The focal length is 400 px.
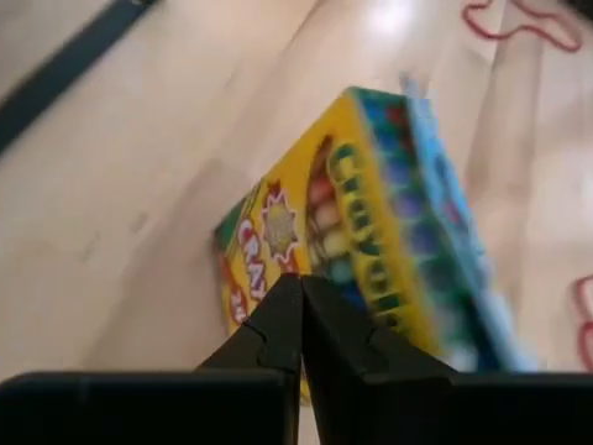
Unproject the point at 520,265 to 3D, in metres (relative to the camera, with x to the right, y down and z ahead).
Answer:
(0.131, 0.025, 0.245)

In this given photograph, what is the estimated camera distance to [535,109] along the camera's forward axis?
0.320m

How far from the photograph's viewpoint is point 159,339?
0.148m

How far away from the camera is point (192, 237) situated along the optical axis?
168 mm

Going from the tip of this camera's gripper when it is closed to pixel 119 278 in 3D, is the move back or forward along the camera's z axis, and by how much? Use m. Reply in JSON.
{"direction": "forward", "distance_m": 0.040}

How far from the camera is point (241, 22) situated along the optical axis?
0.751 feet

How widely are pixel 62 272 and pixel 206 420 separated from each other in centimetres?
13.4

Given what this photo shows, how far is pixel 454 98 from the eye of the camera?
0.283m

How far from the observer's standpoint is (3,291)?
132mm

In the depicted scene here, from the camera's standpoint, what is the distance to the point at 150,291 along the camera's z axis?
0.153m

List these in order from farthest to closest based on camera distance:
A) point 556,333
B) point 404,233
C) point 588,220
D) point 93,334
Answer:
point 588,220, point 556,333, point 93,334, point 404,233

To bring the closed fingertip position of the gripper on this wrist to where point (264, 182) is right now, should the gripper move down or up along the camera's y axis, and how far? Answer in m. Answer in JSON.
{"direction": "up", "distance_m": 0.034}

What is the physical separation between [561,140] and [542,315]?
0.501 feet

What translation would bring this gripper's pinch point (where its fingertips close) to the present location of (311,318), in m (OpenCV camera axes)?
(0.002, 0.000, -0.026)

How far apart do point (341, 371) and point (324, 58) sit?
0.217m

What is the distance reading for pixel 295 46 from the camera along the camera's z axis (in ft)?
0.785

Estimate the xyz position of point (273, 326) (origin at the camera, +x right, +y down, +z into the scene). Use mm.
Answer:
(-4, 19, 73)

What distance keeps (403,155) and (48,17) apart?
181 millimetres

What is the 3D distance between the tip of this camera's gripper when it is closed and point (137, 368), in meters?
0.075

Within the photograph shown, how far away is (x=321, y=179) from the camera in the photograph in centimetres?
11.5

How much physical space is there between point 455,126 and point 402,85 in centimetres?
4.4

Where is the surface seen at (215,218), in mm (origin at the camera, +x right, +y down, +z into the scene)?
(-36, -2, 176)

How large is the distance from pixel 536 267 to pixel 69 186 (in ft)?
0.842

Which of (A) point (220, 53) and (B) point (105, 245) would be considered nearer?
(B) point (105, 245)

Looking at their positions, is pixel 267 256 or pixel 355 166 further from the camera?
pixel 267 256

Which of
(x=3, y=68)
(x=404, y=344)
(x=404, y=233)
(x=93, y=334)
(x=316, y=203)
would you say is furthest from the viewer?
(x=3, y=68)

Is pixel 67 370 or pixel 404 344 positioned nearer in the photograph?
pixel 404 344
